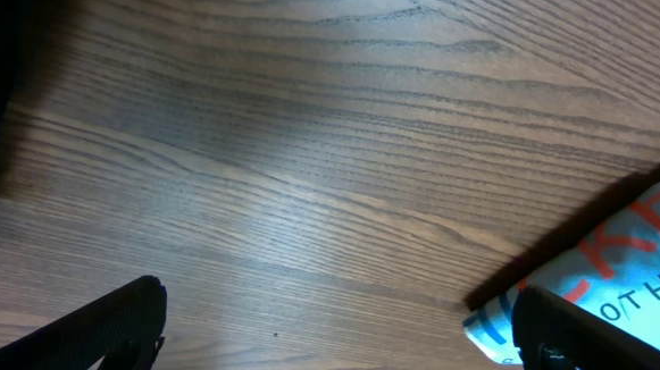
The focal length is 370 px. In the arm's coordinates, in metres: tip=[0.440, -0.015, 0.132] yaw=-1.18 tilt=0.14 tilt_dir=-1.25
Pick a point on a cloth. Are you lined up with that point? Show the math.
Cloth: pixel (629, 275)
Where the gripper would land: (309, 119)
Gap right in the image ≈ 0.217 m
Gap up in the image ≈ -0.107 m
Image right, in the arm's axes = (cos(yaw), sin(yaw)) = (cos(-1.18), sin(-1.18)) = (0.381, -0.925)
Image up, in the arm's axes = (-sin(yaw), cos(yaw)) = (0.925, 0.381)
Move = gap right × image right + gap up × image up = 0.217 × (0.381, -0.925) + (-0.107) × (0.925, 0.381) = (-0.016, -0.241) m
Target = tip + move = (0.440, -0.015) + (-0.016, -0.241) = (0.424, -0.256) m
Length of the move = √((-0.016)² + (-0.241)²) = 0.242 m
Lined up (within 0.02 m)? 0.242 ≥ 0.02, so no
